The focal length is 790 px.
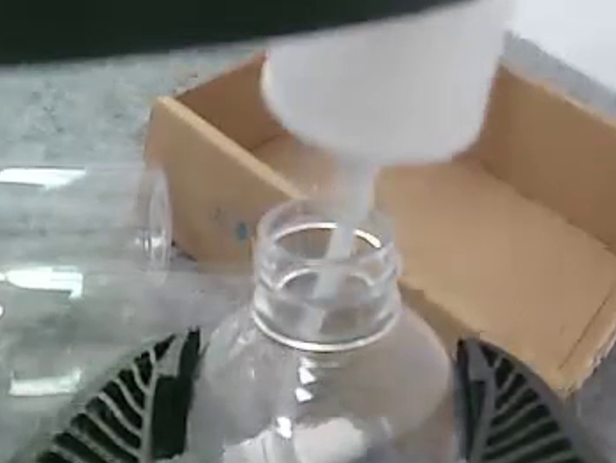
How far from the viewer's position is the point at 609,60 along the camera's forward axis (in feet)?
1.54

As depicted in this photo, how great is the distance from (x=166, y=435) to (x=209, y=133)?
6.23 inches

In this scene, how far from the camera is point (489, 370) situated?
118 millimetres

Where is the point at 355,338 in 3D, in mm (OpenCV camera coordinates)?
(6, 13, 98)

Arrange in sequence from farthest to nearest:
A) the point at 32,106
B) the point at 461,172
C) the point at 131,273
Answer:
1. the point at 461,172
2. the point at 32,106
3. the point at 131,273

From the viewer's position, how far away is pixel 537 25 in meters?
0.49

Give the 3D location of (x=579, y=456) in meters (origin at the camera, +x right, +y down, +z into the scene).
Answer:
(0.032, 0.026, 0.095)

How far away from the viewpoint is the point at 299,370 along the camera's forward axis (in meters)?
0.10

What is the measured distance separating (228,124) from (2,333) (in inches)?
4.50

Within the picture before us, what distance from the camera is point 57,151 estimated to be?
0.31 meters

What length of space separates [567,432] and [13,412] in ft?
0.57

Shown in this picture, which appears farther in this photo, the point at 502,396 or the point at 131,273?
the point at 131,273

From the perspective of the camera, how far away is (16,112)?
324mm

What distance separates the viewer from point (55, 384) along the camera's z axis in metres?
0.24

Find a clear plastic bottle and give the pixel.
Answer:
(311,387)

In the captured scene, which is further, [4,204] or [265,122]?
[265,122]

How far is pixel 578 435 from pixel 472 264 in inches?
8.87

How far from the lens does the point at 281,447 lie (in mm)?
100
